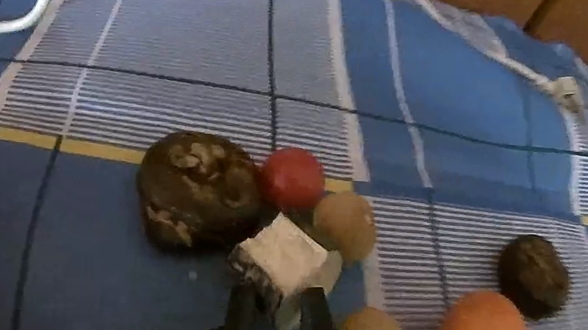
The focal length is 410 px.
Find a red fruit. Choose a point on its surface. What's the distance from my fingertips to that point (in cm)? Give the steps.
Where the fingertips would meet: pixel (273, 297), depth ≈ 13.1 cm
Red fruit: pixel (292, 178), depth ≈ 15.1 cm
Ahead = object depth - fingertip depth = 15.1 - 13.1 = 2.0 cm
Right of the fingertips ≈ 0.7 cm
Down from the fingertips ≈ -3.9 cm
Distance = √(ahead² + right² + down²) = √(2.0² + 0.7² + (-3.9)²) = 4.4 cm
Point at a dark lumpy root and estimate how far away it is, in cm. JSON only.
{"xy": [198, 196], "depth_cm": 13.3}
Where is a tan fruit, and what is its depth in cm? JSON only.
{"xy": [346, 225], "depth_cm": 14.8}
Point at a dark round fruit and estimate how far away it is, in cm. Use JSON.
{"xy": [533, 275], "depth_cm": 16.0}
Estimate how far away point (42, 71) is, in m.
0.17
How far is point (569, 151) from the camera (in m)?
0.22
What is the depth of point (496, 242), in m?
0.19
